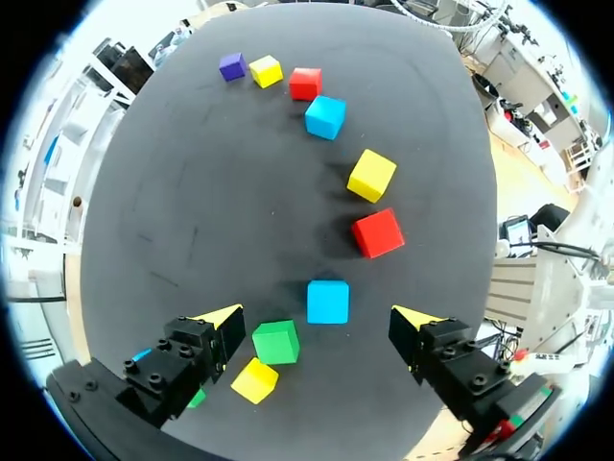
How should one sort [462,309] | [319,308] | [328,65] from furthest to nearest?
[328,65], [462,309], [319,308]

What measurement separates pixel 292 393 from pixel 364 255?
160 mm

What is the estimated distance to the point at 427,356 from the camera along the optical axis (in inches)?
2.40

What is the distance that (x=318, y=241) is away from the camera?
0.178m

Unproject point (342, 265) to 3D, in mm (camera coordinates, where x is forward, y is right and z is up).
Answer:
(175, 23, -27)

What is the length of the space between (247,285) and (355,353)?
0.395 feet

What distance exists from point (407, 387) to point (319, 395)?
0.308 ft

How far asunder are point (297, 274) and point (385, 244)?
79 millimetres

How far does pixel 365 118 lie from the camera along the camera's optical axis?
19.2 centimetres

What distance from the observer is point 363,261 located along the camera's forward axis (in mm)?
174

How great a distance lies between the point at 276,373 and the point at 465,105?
42.6 centimetres

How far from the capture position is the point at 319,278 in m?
0.174

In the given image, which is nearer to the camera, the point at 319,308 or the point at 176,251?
the point at 319,308

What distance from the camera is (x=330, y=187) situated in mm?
183

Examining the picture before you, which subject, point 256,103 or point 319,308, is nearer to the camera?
point 319,308

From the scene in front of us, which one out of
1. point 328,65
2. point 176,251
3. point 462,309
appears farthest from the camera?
point 328,65

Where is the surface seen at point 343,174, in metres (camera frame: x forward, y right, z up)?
(0.185, 0.026, 0.057)

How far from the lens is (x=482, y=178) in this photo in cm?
17.9

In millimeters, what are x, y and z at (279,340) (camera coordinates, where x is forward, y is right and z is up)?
(141, -28, -82)

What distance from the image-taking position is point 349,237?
17.7cm

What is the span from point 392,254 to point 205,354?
0.163 metres

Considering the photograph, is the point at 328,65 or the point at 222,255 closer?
the point at 222,255

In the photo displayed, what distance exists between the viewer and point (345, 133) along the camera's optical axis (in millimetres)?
190
